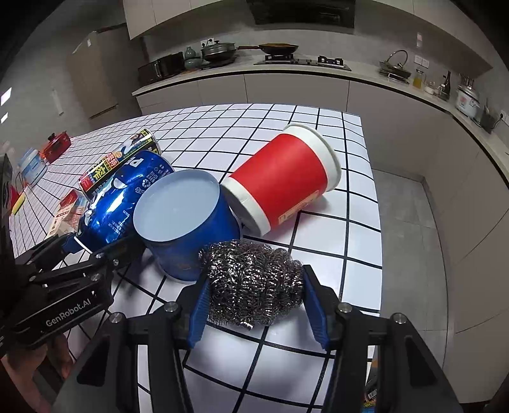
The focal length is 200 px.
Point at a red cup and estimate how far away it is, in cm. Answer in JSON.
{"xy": [297, 166], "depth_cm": 13.2}
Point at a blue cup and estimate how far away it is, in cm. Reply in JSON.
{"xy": [183, 214], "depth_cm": 11.9}
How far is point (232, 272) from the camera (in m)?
0.10
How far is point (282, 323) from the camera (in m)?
0.12
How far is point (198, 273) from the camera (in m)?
0.13
